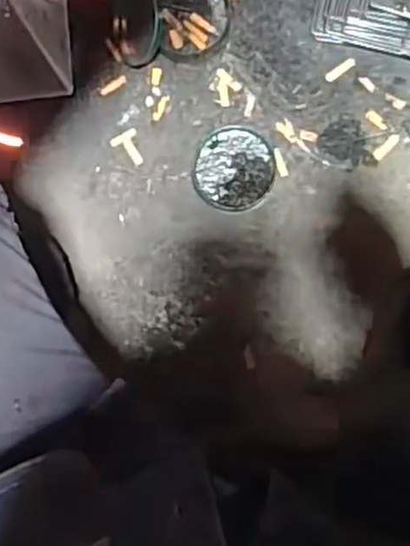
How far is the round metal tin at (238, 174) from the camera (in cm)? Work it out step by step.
Opposite edges: (233, 125), (233, 212)
Real size ≈ 10.4 cm
Size in the image = 212 - 125 = 87 px
Focal length ≈ 680 px
Distance from the camera = focal length * real size / size in the image = 680 * 10.4 / 87 = 81.3 cm
